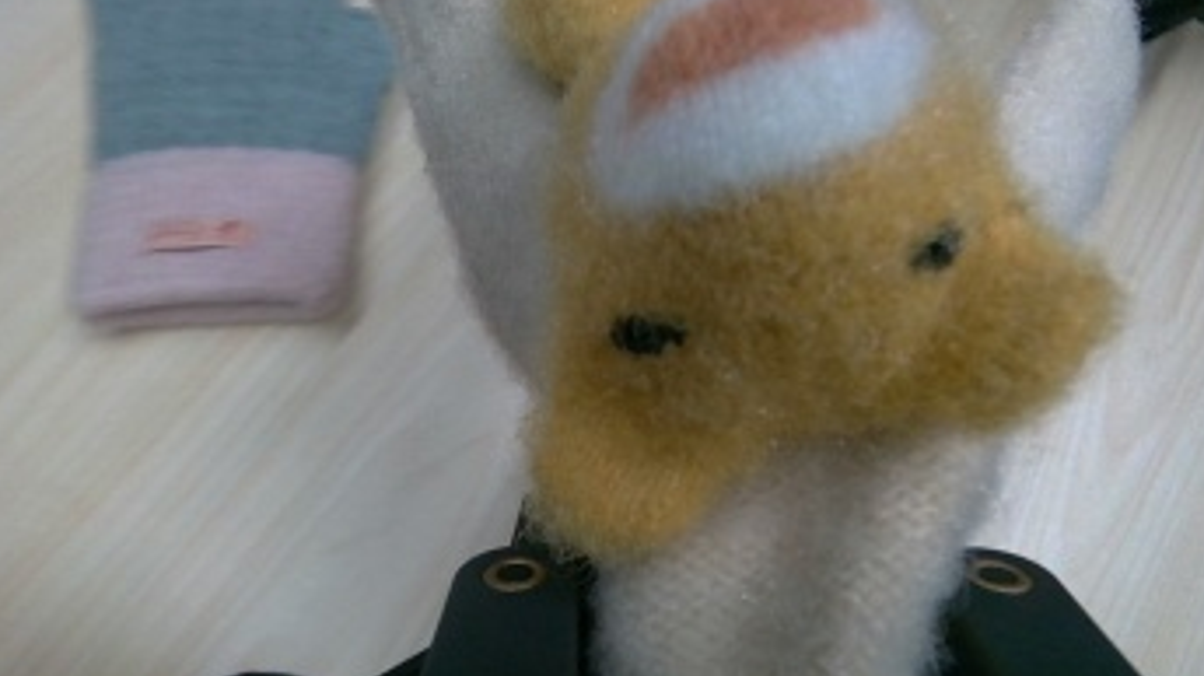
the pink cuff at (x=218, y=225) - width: 6cm
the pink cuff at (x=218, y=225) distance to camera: 23cm
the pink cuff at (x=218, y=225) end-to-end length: 8cm
